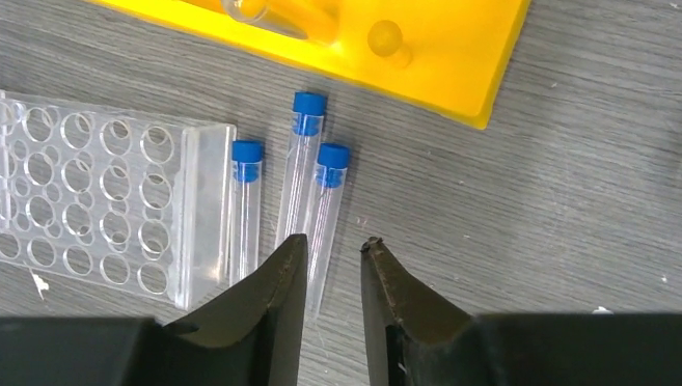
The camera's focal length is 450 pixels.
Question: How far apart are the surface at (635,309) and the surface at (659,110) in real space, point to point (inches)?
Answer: Around 3.1 in.

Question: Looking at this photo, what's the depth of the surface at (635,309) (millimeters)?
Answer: Approximately 181 mm.

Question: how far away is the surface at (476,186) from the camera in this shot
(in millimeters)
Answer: It's roughly 184 mm from the lens.

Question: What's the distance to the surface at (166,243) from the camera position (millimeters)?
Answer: 196 mm, roughly.

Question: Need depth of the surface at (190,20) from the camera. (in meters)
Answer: It's roughly 0.180 m from the lens.

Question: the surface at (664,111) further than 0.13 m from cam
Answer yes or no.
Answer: yes

